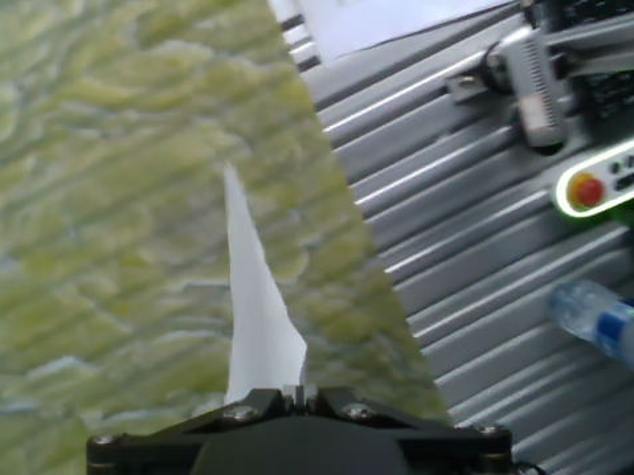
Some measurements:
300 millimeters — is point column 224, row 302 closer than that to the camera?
no

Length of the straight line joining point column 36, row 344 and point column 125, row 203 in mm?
159 millimeters

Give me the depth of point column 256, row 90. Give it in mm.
555 millimeters

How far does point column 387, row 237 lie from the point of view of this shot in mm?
604 millimeters

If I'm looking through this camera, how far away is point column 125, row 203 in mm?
555 millimeters

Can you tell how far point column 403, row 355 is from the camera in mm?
630 millimeters

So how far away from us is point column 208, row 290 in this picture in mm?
583 millimeters

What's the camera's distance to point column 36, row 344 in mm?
567 millimeters

